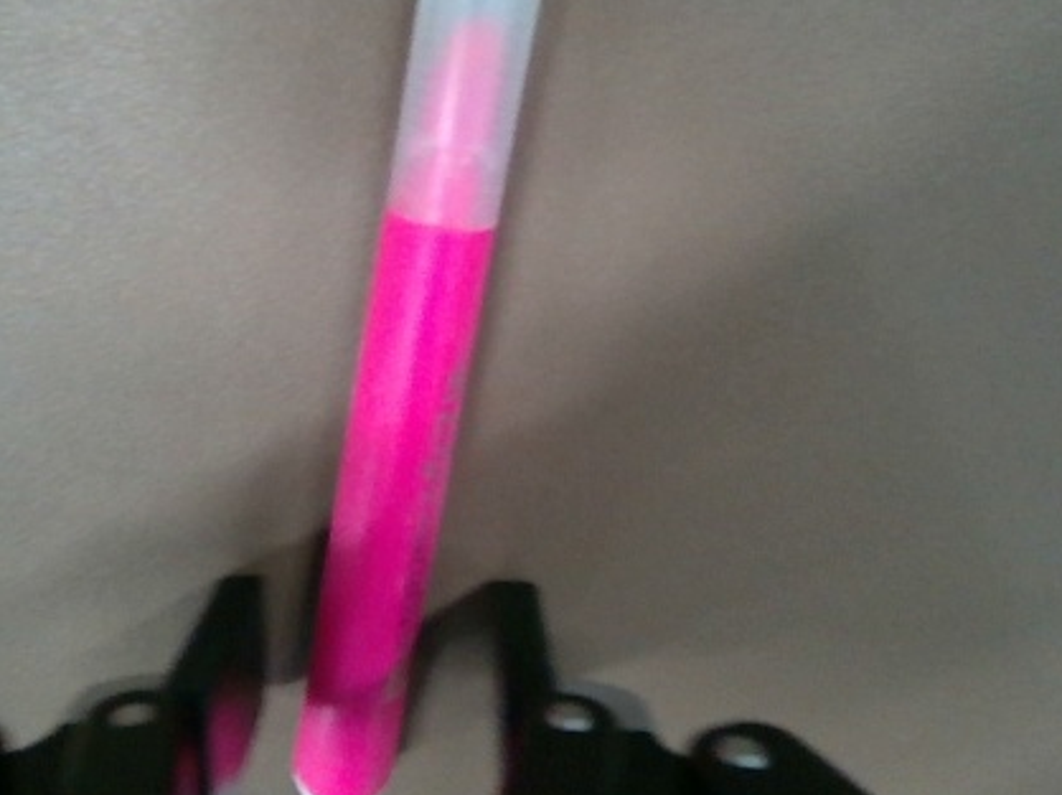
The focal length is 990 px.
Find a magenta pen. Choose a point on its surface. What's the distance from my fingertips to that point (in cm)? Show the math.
Where the fingertips would meet: at (383, 641), depth ~ 16.4 cm
Magenta pen: at (430, 356), depth ~ 13.4 cm
Forward = object depth - fingertip depth = 13.4 - 16.4 = -3.0 cm
Right of the fingertips ~ 0.8 cm
Down from the fingertips ~ -5.0 cm
Distance = sqrt(forward**2 + right**2 + down**2) = sqrt((-3.0)**2 + 0.8**2 + (-5.0)**2) = 5.9 cm
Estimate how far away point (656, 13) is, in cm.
13.4
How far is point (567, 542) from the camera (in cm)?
15.3
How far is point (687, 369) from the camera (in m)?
0.146
